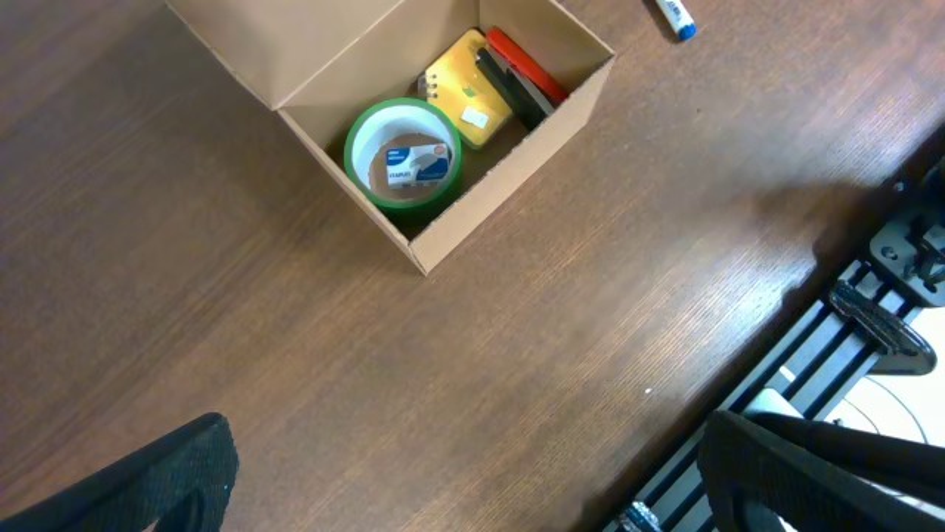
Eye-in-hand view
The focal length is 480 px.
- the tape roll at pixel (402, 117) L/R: left
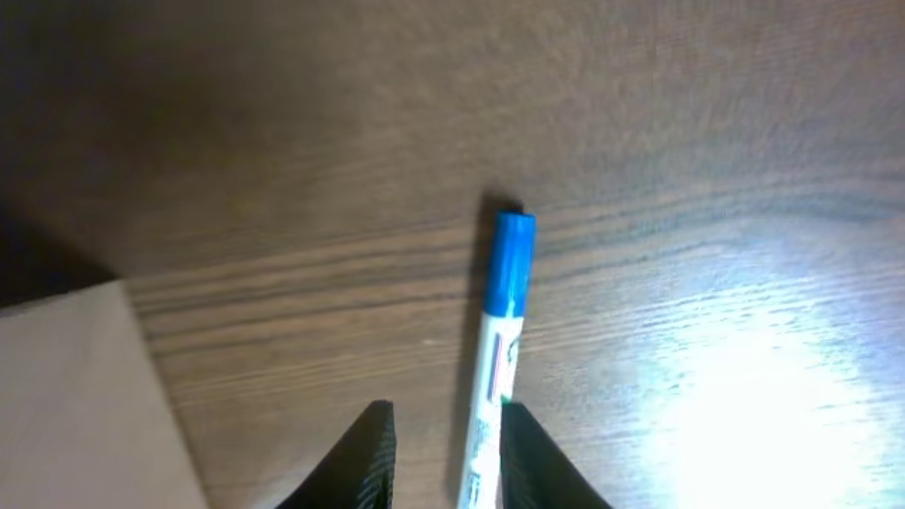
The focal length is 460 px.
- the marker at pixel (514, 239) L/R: right
